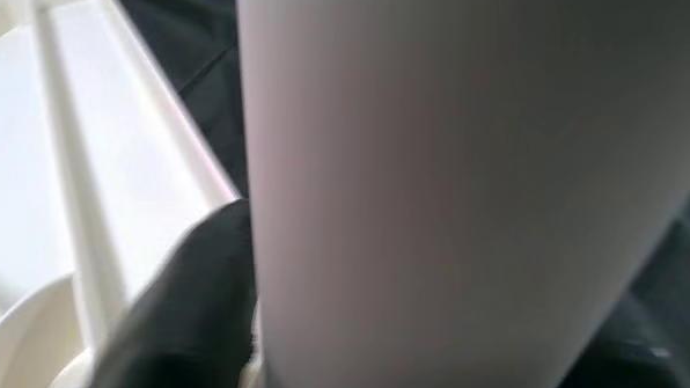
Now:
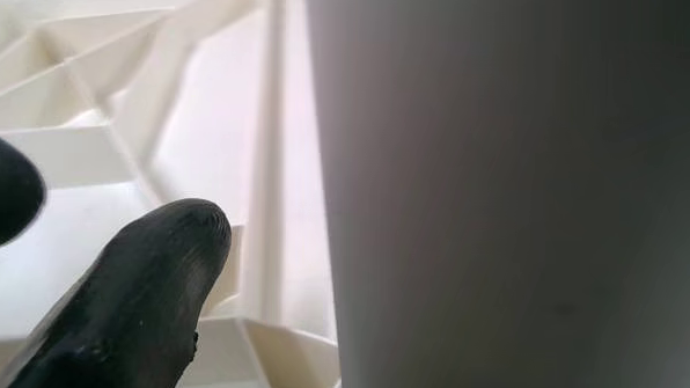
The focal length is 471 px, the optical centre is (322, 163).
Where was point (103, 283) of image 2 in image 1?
on the gripper
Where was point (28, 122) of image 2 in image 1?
out of view
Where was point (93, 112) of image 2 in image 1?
out of view
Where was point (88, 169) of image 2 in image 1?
out of view
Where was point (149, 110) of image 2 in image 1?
out of view
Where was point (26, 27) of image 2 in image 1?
out of view
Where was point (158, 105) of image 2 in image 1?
out of view
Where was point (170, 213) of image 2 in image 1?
on the gripper
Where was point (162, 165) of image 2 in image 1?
out of view
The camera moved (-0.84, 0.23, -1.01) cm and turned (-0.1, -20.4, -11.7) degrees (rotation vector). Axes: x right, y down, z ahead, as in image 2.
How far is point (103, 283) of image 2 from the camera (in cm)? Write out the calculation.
Same point in image 1: it moves with the camera, so can't triangulate
Estimated depth ≈ 6.8 cm
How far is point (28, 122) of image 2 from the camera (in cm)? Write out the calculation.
Same point in image 1: out of view, so can't triangulate
Estimated depth ≈ 27.3 cm
